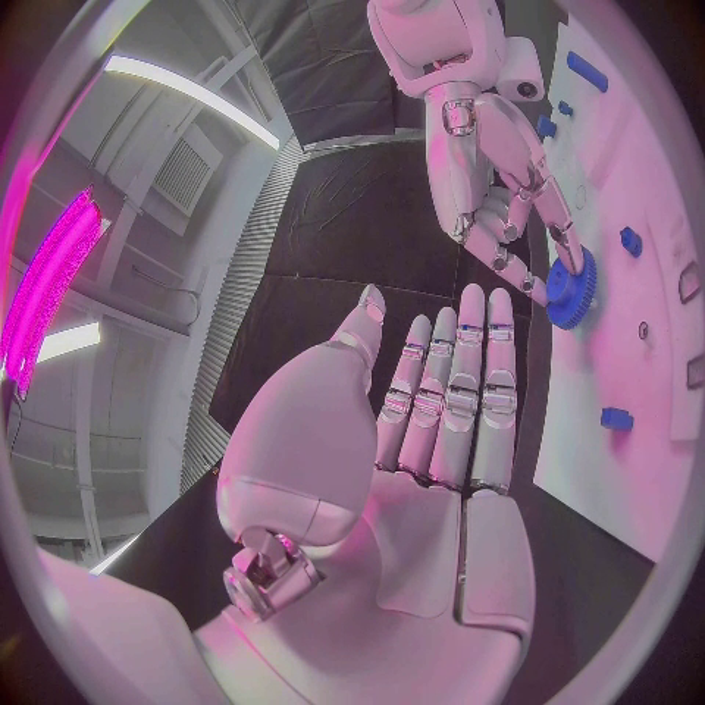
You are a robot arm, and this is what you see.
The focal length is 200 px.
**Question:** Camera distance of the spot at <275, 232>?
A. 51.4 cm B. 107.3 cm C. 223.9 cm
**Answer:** B

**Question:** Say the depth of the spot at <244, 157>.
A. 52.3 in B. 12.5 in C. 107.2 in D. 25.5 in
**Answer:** A

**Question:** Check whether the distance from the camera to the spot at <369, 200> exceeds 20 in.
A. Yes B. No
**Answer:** A

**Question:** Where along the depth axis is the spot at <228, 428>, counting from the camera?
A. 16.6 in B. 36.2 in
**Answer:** B

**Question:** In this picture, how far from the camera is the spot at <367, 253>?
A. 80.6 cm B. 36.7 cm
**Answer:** A

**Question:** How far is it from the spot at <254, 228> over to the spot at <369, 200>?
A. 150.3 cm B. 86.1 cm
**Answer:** B

